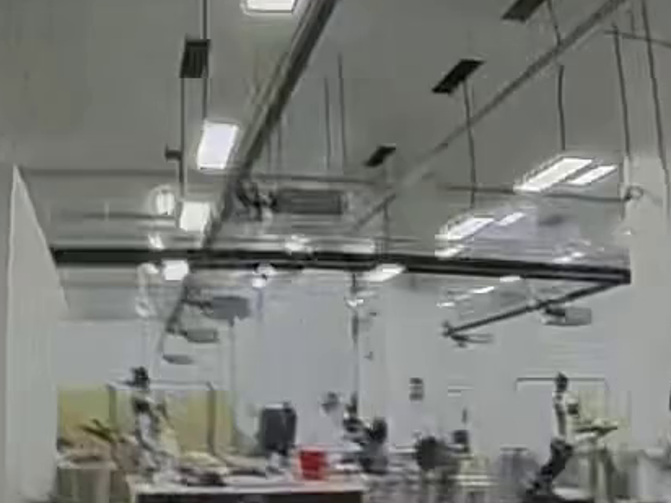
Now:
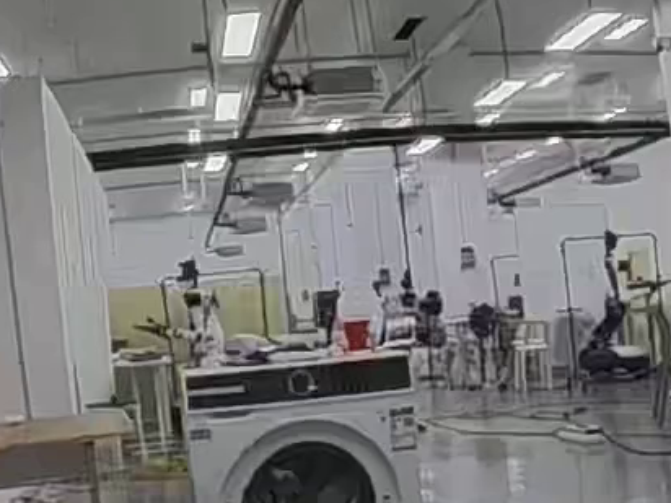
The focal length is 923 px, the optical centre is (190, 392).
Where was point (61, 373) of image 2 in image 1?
[2, 467]
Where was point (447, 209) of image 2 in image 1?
[399, 338]
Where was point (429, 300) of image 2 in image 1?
[375, 428]
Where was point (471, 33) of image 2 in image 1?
[442, 166]
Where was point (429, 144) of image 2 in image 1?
[388, 272]
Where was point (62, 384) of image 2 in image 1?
[2, 479]
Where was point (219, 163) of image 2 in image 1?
[179, 271]
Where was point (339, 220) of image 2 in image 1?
[291, 340]
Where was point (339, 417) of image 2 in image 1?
out of view
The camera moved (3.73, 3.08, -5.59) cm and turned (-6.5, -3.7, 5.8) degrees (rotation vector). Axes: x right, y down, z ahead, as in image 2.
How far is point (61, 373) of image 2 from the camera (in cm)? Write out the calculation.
In image 1: (2, 467)
Lens distortion: small
Corrected for the turn = (2, 467) rotated by (6.5, 3.7, -5.8) degrees = (67, 377)
Shift in x = 67 - 61 = 6 px, too small to triangulate
Depth by eye ≈ 723.4 cm
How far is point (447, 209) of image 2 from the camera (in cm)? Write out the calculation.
In image 1: (399, 338)
Lens distortion: too large to triangulate
Depth by eye ≈ 867.5 cm
